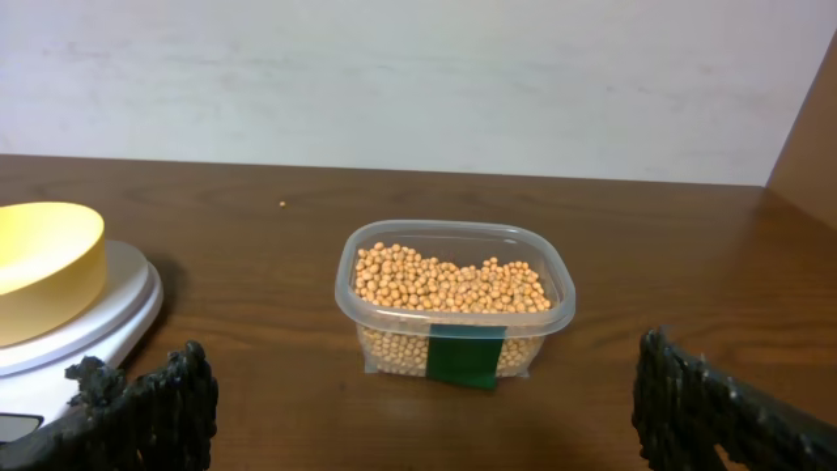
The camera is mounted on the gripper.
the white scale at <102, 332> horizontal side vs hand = left
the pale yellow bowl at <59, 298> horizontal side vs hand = left
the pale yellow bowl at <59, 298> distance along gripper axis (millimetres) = 145
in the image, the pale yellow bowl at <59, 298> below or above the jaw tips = above
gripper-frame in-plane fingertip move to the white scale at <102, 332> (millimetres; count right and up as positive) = [-208, -105]
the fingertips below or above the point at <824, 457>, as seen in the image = above
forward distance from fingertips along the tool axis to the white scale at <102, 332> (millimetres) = 153
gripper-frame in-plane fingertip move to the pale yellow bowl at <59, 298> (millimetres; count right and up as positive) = [-219, -73]
